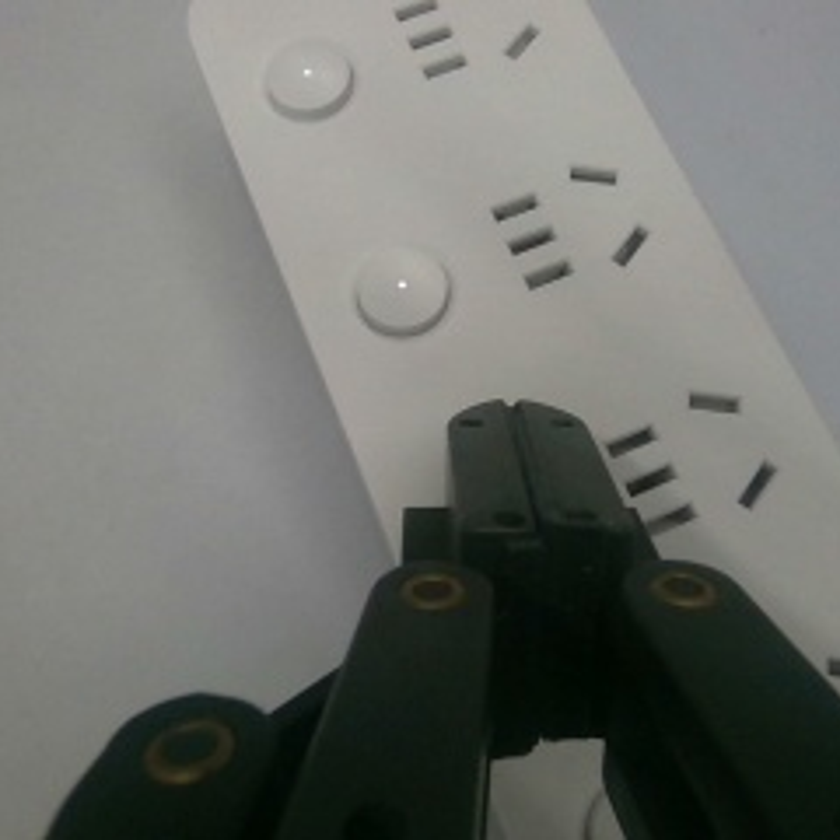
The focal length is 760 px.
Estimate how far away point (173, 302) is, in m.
0.151
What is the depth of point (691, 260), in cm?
11.8
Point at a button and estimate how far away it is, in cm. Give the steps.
Location: (404, 288)
Opposite edges: (358, 292), (449, 292)
Size in the image = 449 - 358 = 91 px
Actual size ≈ 1.4 cm
Depth = focal length * actual size / size in the image = 760 * 1.4 / 91 = 11.7 cm
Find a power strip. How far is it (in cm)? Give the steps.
Location: (502, 253)
Opposite edges: (362, 467), (731, 260)
Size in the image = sqrt((731 - 362)^2 + (467 - 260)^2) = 423 px
Actual size ≈ 6.6 cm
Depth = focal length * actual size / size in the image = 760 * 6.6 / 423 = 11.9 cm
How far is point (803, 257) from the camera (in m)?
0.155
